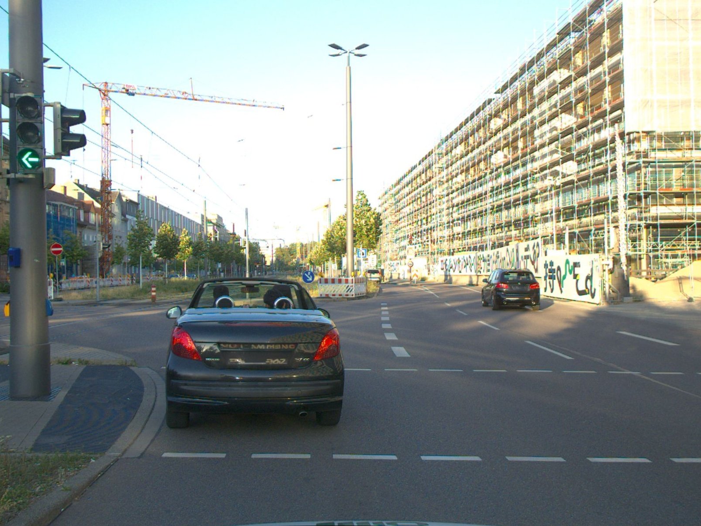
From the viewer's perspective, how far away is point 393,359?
1231cm

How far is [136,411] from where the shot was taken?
752 centimetres

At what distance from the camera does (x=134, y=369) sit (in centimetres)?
1060

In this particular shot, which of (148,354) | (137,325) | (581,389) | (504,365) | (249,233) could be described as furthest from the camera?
(249,233)

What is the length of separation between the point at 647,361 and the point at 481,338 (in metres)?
4.49

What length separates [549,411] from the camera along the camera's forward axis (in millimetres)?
7821

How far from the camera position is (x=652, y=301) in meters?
30.3

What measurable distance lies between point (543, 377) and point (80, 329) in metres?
13.2

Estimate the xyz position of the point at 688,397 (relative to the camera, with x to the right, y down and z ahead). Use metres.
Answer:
(4.20, 1.58, 8.88)

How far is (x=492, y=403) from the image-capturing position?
8.31 m

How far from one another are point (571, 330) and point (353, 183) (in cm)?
1973

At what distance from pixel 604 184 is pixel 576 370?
48.4 meters

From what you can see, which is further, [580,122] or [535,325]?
[580,122]

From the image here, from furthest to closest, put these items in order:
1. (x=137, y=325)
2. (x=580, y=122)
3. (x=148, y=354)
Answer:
1. (x=580, y=122)
2. (x=137, y=325)
3. (x=148, y=354)

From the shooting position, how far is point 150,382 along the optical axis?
9415 mm

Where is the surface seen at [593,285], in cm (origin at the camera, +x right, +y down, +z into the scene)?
(1058, 91, 3104)

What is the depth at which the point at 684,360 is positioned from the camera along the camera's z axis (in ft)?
41.2

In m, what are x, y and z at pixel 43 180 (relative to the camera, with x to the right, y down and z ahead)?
(-3.52, -0.90, 8.04)

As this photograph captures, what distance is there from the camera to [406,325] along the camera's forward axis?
20.1 meters

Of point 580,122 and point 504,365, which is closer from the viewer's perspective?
point 504,365

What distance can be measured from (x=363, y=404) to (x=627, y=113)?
150ft

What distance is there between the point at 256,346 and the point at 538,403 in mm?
3900

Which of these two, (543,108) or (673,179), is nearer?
(673,179)
